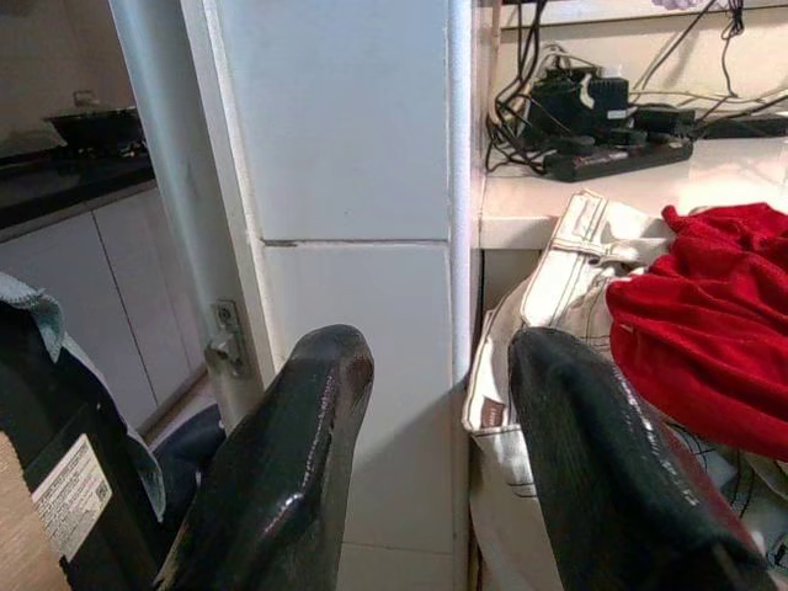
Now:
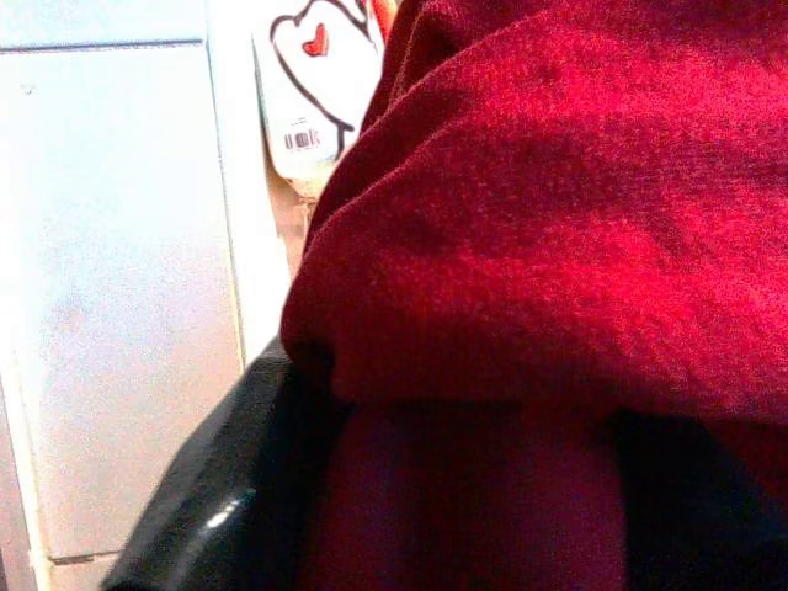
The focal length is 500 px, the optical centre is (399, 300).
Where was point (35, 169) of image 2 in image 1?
out of view
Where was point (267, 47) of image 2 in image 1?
out of view
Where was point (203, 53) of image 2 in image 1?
out of view
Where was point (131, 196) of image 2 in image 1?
out of view
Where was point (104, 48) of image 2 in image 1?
out of view
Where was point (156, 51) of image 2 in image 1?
out of view
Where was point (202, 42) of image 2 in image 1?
out of view
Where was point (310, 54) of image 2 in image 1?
out of view
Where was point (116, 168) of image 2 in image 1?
out of view
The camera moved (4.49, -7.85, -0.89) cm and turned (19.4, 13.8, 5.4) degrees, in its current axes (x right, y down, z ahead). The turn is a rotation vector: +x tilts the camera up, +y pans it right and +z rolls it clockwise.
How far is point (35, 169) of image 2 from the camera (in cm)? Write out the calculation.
Same point in image 1: out of view, so can't triangulate
Depth by eye ≈ 26.3 cm
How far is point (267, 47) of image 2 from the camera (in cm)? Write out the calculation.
Same point in image 1: out of view, so can't triangulate
Depth by eye ≈ 29.8 cm
